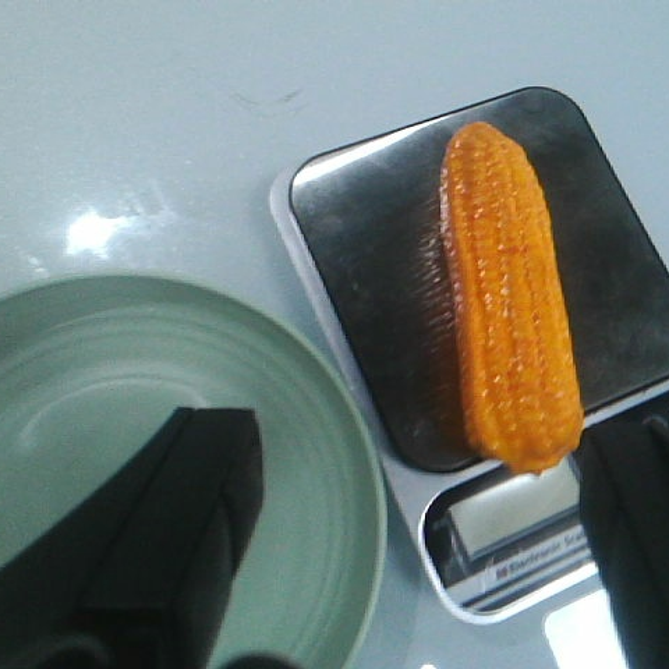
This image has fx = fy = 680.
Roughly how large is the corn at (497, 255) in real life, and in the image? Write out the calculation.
Physical size: about 13.2 cm
Endpoints: (475, 123), (533, 472)
Size in pixels = sqrt((533 - 475)^2 + (472 - 123)^2) = 354 px
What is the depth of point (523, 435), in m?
0.225
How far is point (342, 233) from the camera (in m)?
0.273
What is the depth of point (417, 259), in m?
0.274
